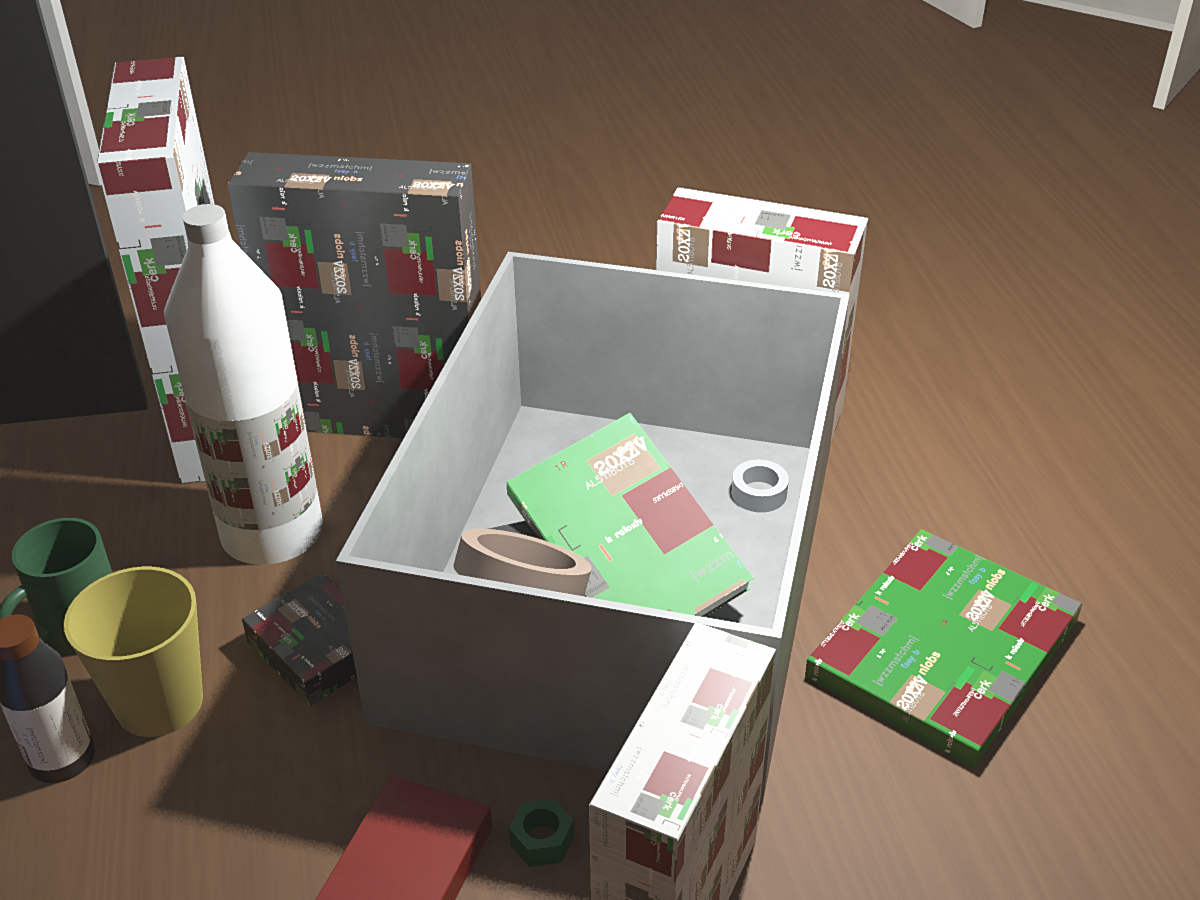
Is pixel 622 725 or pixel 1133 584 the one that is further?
pixel 1133 584

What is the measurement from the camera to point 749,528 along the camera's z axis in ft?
3.959

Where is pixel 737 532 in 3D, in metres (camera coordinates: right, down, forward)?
(0.118, 0.071, 1.203)

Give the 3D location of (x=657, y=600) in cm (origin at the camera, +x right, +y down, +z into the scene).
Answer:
(4.4, 11.6, 108.3)

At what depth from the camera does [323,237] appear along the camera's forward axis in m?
1.176

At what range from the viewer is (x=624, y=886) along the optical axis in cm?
79.2

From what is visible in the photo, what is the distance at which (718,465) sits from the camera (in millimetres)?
1271

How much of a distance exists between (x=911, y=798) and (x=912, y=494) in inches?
12.93

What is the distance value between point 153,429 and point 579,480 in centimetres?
45.0

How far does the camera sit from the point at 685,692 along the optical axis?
818 millimetres

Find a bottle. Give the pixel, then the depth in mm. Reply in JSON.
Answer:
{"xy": [242, 396], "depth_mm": 1070}

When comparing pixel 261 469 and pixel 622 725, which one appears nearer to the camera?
pixel 622 725

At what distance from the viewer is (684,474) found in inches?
49.69

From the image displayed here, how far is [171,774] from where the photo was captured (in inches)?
40.02

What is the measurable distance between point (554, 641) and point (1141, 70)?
4.541ft

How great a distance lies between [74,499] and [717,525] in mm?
570

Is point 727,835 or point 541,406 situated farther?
point 541,406

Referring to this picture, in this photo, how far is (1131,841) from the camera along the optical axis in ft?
3.170
